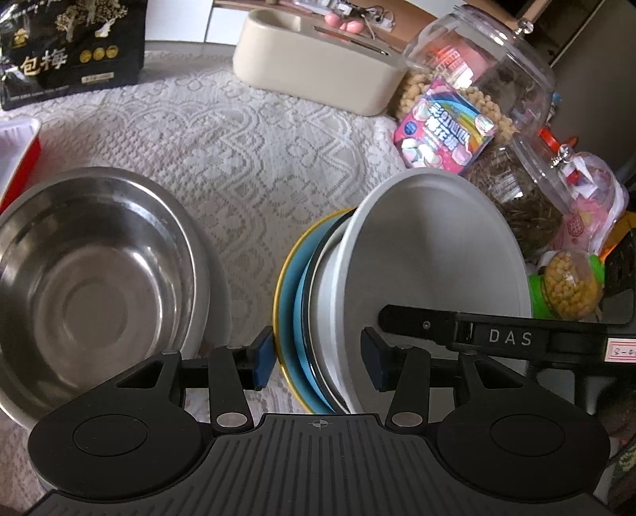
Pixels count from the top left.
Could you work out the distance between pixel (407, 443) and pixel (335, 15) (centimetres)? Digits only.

50.5

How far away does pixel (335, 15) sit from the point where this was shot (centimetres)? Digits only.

33.8

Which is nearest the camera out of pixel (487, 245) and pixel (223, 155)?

pixel (487, 245)

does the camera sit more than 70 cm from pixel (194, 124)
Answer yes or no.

no

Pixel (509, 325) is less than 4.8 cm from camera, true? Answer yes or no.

no

